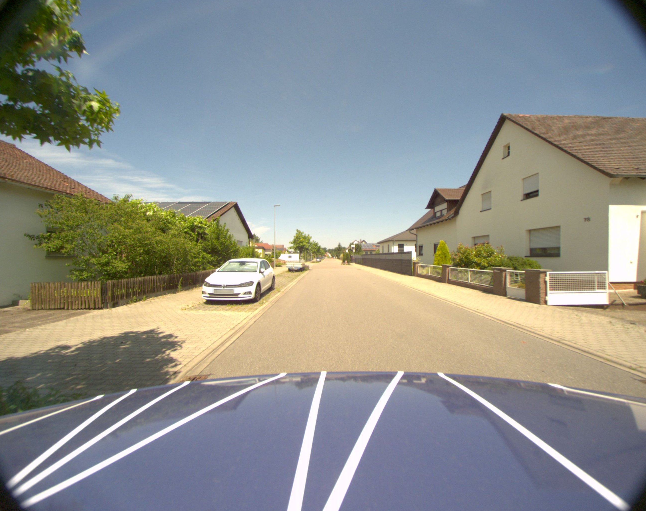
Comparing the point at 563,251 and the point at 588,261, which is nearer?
the point at 588,261

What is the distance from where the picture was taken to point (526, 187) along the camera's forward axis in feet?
37.1

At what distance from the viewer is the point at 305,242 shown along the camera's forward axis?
1014 inches

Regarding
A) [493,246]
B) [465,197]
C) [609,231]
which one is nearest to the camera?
[609,231]

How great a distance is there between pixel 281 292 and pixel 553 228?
41.5 feet

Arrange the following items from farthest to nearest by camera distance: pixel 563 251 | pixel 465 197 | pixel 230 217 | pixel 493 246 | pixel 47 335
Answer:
1. pixel 230 217
2. pixel 465 197
3. pixel 493 246
4. pixel 563 251
5. pixel 47 335

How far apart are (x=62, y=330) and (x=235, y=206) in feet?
62.9

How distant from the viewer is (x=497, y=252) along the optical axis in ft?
37.5

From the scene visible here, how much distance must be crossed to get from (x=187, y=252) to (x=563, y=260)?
16.1 meters

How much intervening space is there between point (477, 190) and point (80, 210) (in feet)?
62.9

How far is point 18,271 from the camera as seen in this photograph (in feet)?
22.1

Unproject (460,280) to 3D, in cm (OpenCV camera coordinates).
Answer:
(674, 121, 1110)

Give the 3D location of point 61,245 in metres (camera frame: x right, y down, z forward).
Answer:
(-7.88, -0.31, 6.90)

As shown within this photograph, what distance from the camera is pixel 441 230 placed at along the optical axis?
1914 centimetres

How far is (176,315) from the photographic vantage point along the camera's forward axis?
20.8 ft

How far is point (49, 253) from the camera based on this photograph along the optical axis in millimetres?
6999

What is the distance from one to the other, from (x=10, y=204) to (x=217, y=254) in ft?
28.2

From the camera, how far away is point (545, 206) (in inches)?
407

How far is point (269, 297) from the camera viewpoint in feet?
29.6

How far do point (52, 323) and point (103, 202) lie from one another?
6.03m

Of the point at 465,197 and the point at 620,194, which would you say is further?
the point at 465,197

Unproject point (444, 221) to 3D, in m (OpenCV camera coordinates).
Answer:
(9.96, -2.72, 18.57)

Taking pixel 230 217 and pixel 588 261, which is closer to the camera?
pixel 588 261
